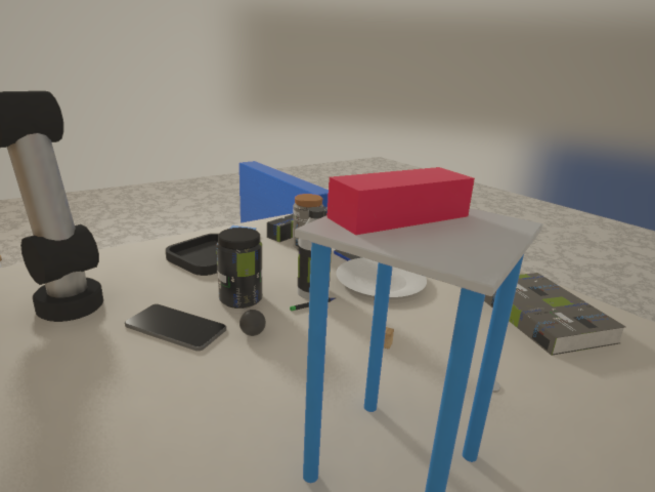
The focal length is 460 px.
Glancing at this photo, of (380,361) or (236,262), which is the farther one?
(236,262)

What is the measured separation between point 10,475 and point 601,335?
0.84 m

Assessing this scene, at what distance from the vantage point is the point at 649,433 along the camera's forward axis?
0.59m

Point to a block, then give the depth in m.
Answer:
[398, 199], 0.390 m

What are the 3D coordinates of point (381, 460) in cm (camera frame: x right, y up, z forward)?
(6.2, -24.8, 52.8)

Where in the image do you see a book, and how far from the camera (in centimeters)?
(559,317), 78.7 centimeters

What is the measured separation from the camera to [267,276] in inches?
37.58

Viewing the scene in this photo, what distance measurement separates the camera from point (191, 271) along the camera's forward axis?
3.111 feet

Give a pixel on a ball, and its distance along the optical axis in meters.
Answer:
[252,322], 0.726 meters

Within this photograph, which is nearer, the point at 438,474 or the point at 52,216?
the point at 438,474

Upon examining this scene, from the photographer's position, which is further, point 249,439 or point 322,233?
point 249,439

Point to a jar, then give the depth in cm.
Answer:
(239, 267), 79.0 cm

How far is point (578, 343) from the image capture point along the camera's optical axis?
0.75 m

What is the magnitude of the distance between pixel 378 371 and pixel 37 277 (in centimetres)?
56.9

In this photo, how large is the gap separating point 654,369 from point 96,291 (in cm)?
92.3

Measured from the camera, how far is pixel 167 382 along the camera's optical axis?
0.63 m

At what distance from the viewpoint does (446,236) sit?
1.278 ft

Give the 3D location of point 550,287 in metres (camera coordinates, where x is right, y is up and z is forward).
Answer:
(0.435, -0.081, 0.893)

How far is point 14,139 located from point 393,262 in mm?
646

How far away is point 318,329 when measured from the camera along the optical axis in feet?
1.39

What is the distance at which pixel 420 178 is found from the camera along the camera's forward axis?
1.360 feet
